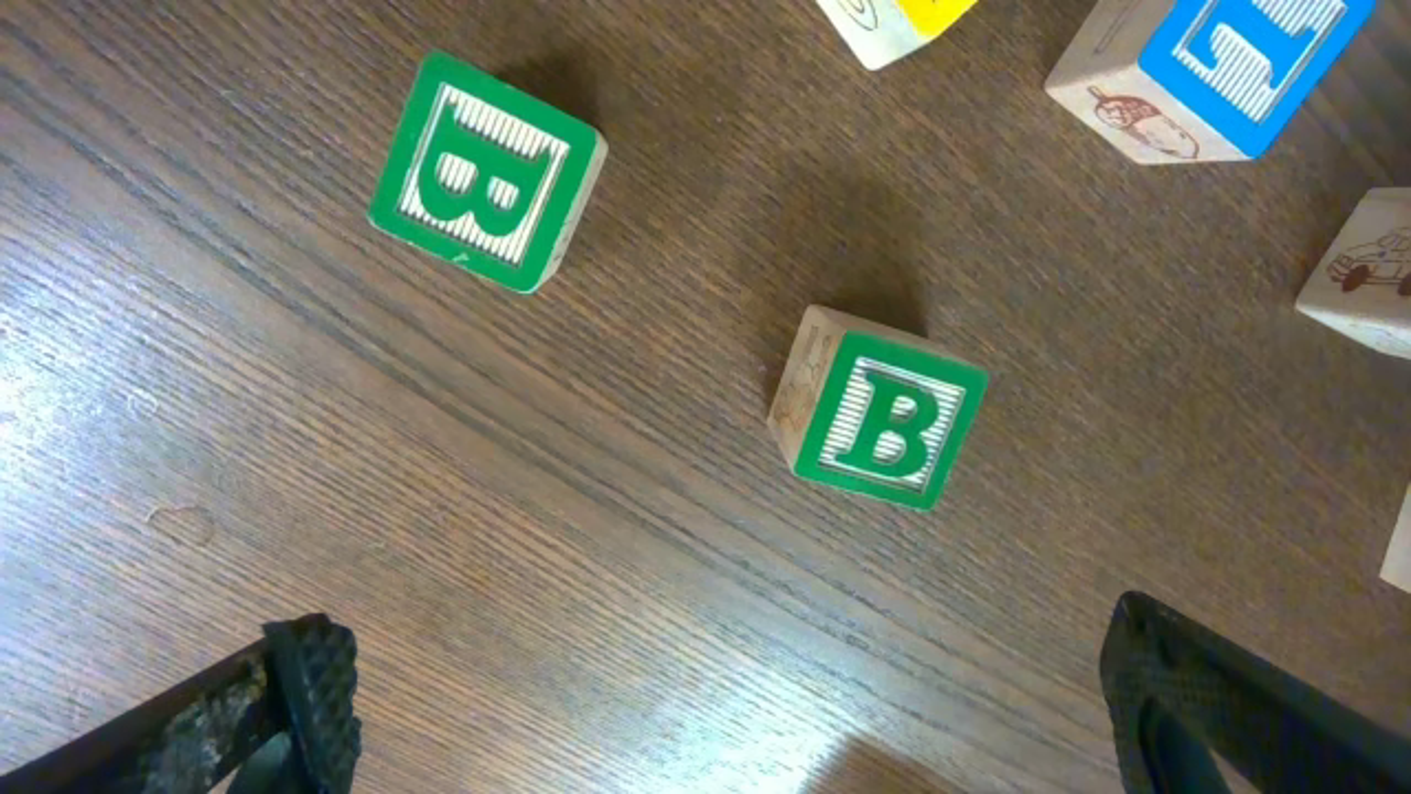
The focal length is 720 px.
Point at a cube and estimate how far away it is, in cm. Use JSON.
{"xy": [1187, 76], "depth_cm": 12.1}
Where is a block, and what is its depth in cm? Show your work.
Pixel: (497, 157)
Edges: (395, 135), (578, 217)
Apparent size = √((578 − 395)² + (217 − 135)²) = 201 px
Actual size ≈ 3.2 cm
Distance = focal length × actual size ÷ apparent size = 720 × 3.2 ÷ 201 = 11.5 cm
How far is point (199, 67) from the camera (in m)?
0.137
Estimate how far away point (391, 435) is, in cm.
15.9
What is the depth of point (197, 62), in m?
0.136
